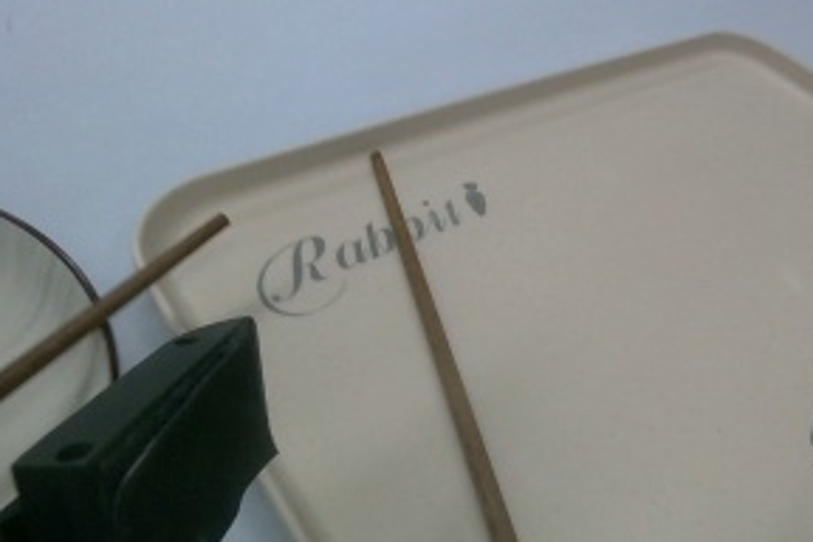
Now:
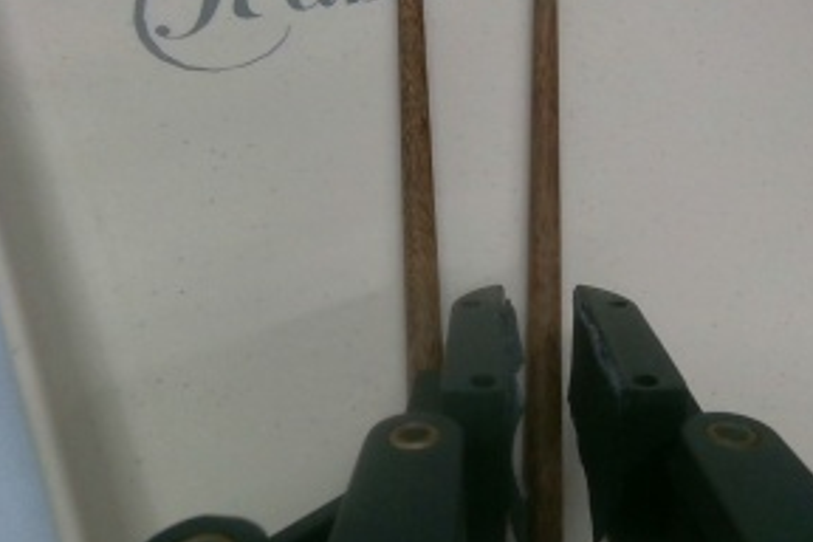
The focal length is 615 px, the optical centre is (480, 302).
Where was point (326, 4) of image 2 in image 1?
[361, 262]
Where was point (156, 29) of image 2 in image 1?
[272, 298]
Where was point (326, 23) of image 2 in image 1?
[364, 273]
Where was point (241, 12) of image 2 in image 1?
[316, 277]
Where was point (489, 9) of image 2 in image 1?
[454, 242]
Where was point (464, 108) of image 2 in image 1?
[455, 301]
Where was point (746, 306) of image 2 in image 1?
[656, 376]
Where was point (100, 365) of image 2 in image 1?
[291, 488]
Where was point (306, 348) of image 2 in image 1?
[402, 455]
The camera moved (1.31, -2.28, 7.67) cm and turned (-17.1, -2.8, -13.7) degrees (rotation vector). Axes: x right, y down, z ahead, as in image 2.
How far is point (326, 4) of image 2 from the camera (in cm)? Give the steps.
Match in image 1: (361, 262)
Lens distortion: small
With the camera's turn undone = (361, 262) rotated by (17.1, 2.8, 13.7) degrees = (421, 45)
Shift in x = 421 - 326 = 95 px
Pixels from centre = 421 - 480 = -59 px
Depth = (focal length * move right - pixels from centre * move ahead) / shift = (615 * 1.31 - (-59) * 7.67) / 95 = (805.65 - (-452.53)) / 95 = 1258.18 / 95 = 13.2 cm
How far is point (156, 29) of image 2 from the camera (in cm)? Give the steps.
Match in image 1: (272, 298)
Lens distortion: small
With the camera's turn undone = (272, 298) rotated by (17.1, 2.8, 13.7) degrees = (323, 63)
Shift in x = 323 - 156 = 167 px
Pixels from centre = 323 - 480 = -157 px
Depth = (focal length * move right - pixels from centre * move ahead) / shift = (615 * 1.31 - (-157) * 7.67) / 167 = (805.65 - (-1204.19)) / 167 = 2009.84 / 167 = 12.0 cm
